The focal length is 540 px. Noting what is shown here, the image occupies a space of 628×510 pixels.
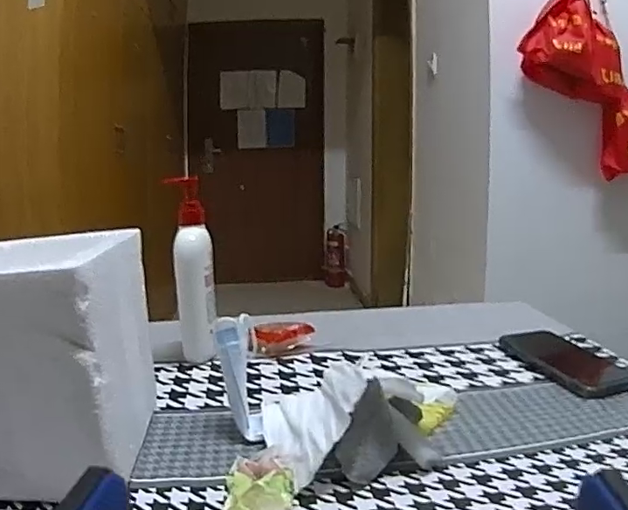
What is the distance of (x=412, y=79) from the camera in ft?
7.327

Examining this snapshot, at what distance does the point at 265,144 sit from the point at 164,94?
3.424 ft

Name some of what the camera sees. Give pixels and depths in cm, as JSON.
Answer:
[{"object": "black phone", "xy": [570, 362], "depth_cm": 49.7}, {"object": "grey sock", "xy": [369, 444], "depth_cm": 33.9}, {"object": "green-yellow crumpled bag", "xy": [255, 499], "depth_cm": 27.5}, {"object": "light blue pouch", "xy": [238, 374], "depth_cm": 40.2}, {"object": "red packet", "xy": [286, 334], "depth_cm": 58.8}, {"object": "white pump bottle", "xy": [193, 284], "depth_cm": 55.2}]

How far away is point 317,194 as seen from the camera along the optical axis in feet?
13.520

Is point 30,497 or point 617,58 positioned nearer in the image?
point 30,497

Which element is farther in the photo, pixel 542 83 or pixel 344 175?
pixel 344 175

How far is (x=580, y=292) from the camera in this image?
1.578m

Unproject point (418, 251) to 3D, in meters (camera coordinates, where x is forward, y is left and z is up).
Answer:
(2.238, -0.441, 0.016)

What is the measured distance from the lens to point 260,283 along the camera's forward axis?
4189 millimetres

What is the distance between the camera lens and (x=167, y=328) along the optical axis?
680 millimetres

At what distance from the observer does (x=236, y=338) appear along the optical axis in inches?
16.03

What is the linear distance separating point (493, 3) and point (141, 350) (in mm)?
1443

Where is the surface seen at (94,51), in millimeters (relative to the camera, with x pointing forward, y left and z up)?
(1749, 804, 761)

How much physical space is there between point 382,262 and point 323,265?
1.127m

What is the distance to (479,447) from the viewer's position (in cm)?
37.5

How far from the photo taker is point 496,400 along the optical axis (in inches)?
17.87

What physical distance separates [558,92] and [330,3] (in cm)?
290.4

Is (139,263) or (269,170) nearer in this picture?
(139,263)
